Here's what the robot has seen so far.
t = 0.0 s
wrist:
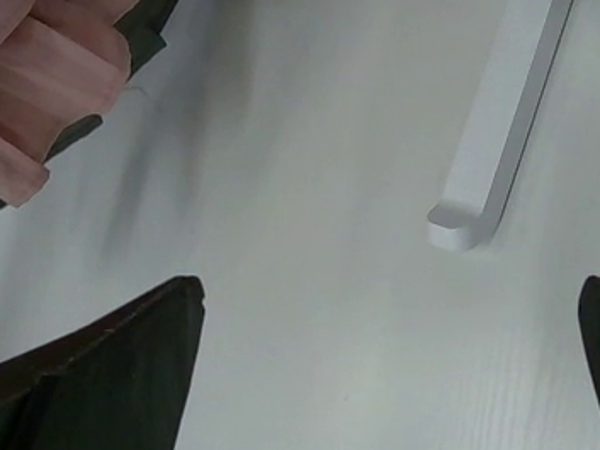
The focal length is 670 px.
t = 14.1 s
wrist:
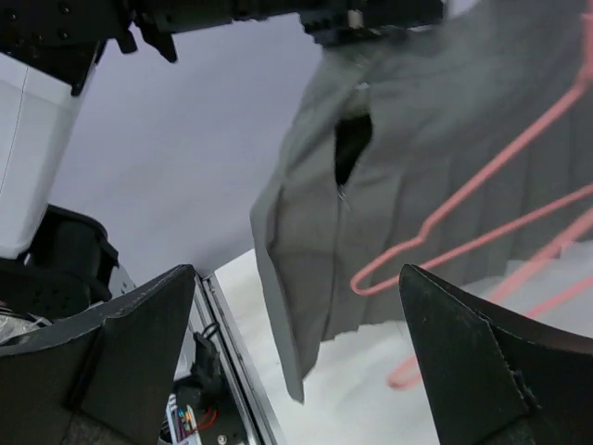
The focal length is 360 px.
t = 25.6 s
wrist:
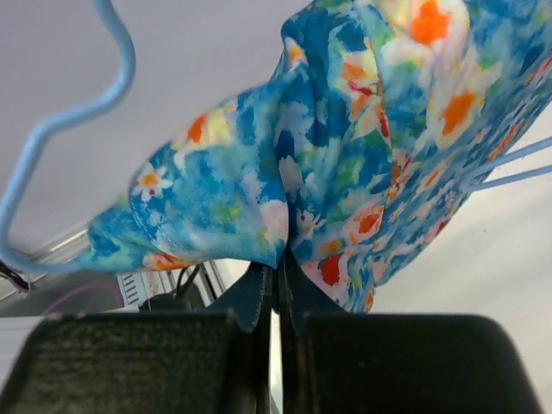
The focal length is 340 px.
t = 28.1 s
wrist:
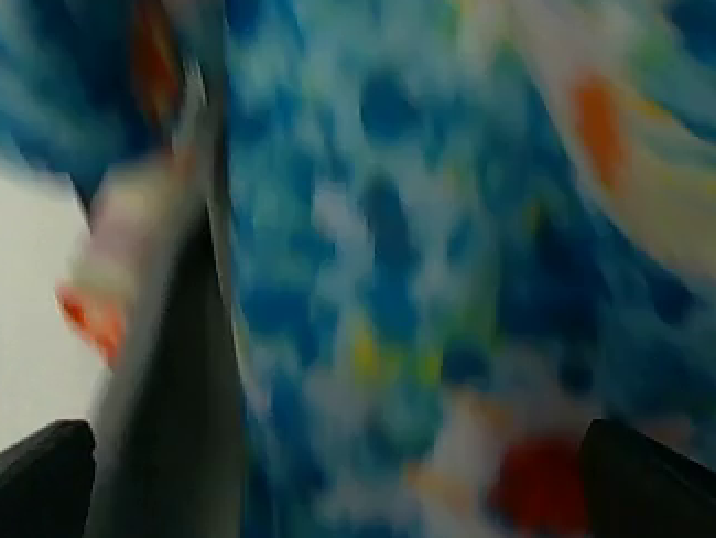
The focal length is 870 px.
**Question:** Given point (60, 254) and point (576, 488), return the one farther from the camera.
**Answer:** Point (60, 254).

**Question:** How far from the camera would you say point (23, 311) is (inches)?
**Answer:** 14.8 inches.

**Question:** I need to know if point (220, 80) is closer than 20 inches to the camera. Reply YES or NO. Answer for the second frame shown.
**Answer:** NO.

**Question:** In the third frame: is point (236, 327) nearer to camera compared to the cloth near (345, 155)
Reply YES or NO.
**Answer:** YES.

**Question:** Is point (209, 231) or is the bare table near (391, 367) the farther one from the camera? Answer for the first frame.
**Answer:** Point (209, 231).

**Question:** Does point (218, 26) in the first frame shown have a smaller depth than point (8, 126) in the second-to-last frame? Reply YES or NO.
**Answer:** NO.

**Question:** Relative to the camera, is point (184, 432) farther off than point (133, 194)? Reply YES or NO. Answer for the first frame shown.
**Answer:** NO.

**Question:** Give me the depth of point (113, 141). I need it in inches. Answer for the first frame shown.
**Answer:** 23.9 inches.

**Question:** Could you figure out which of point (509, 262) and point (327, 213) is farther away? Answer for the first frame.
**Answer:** Point (327, 213).

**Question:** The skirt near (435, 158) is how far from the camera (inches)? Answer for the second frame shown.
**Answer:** 12.3 inches.

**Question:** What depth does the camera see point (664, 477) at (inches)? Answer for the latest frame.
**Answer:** 4.5 inches.

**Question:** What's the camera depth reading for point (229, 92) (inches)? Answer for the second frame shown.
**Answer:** 25.9 inches.

